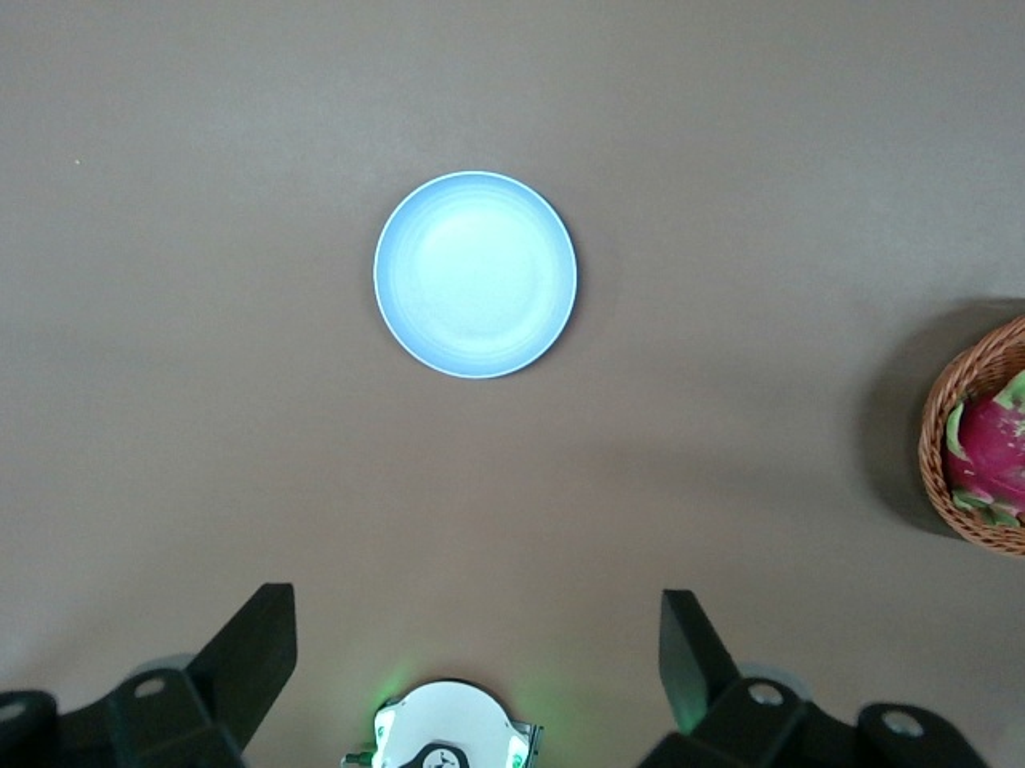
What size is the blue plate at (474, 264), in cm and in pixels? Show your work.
True span: about 19.9 cm
Edges: (475, 172), (475, 376)
Span in the image = 376 - 172 = 204 px
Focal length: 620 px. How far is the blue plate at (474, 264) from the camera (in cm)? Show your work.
Distance = focal length * true span / span in the image = 620 * 19.9 / 204 = 60.5 cm
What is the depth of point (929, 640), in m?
0.681
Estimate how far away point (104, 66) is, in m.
0.614
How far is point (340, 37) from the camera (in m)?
0.589
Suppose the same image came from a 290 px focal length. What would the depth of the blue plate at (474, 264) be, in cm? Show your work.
Distance = focal length * true span / span in the image = 290 * 19.9 / 204 = 28.3 cm
